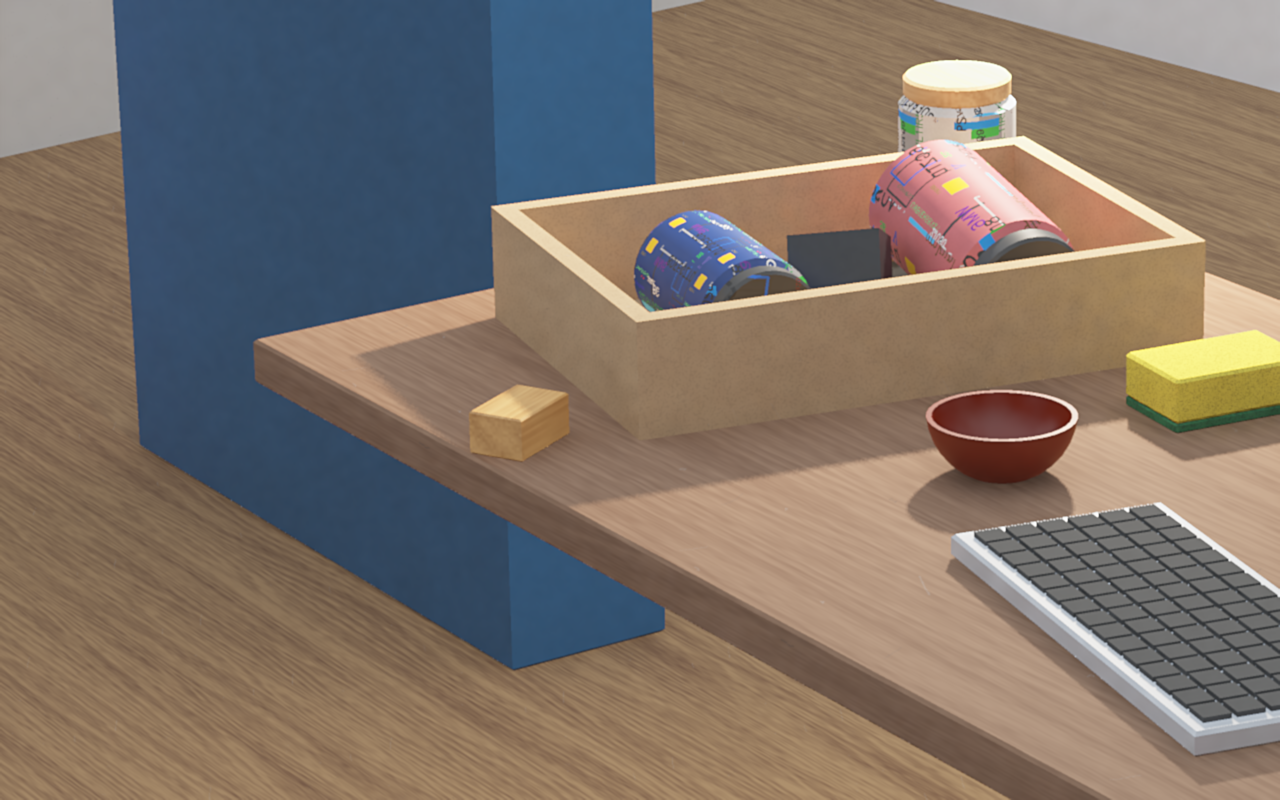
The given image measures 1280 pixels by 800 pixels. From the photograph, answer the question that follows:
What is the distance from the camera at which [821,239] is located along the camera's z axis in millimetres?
2873

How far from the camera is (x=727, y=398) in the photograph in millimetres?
2737

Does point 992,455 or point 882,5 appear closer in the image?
point 992,455

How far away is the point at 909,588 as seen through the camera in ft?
8.165

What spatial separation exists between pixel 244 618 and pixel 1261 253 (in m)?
1.776

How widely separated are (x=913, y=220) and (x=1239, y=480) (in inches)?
13.42

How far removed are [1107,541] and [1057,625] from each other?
0.371 ft

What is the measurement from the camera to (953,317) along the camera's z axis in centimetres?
277.7

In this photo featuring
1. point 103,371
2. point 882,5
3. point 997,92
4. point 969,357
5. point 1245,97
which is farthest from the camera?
point 882,5

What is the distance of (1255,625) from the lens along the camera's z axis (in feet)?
7.819

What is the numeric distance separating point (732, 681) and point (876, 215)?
1.887 m

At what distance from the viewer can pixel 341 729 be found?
183.76 inches

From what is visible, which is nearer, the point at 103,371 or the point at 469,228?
the point at 469,228

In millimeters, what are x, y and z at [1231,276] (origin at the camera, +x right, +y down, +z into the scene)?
(786, -164, 6030)

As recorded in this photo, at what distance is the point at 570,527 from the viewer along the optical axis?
103.09 inches

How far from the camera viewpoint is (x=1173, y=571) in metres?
2.461

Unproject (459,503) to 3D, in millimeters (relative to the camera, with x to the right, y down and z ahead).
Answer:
(-192, 110, 4825)
